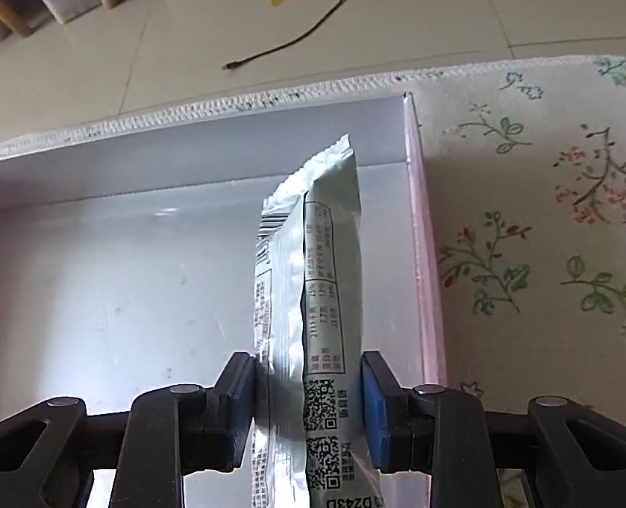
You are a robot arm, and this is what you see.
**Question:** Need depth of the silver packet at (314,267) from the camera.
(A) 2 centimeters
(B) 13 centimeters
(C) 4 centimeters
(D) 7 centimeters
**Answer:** B

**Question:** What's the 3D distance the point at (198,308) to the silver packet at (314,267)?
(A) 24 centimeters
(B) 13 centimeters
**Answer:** B

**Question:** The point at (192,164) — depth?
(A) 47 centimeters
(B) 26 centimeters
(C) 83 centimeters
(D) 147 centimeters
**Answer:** B

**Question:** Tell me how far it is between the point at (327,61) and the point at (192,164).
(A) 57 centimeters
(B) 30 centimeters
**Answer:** A

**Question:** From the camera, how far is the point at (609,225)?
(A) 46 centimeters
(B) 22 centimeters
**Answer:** B

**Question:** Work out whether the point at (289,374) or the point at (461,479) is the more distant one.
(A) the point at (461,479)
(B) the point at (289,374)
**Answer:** B

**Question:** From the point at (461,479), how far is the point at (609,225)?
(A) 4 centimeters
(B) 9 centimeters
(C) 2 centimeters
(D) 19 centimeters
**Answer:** D

